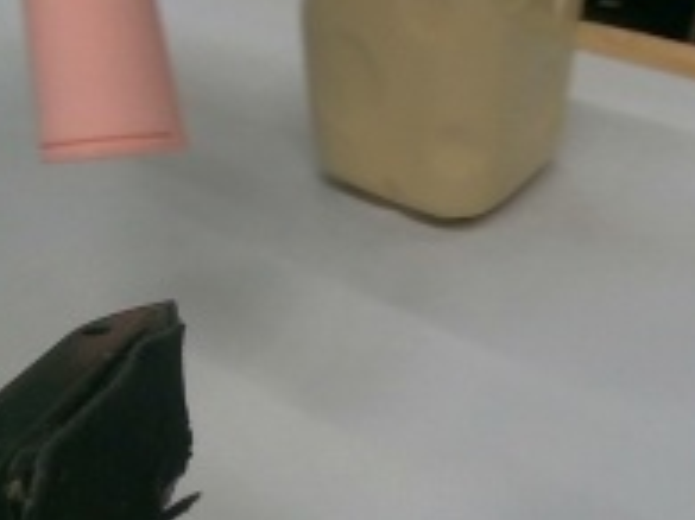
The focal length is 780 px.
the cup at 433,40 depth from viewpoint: 9.6 in.
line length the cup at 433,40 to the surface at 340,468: 5.2 in.
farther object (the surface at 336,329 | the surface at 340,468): The surface at 336,329.
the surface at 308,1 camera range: 10.6 in.
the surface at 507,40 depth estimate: 9.7 in.
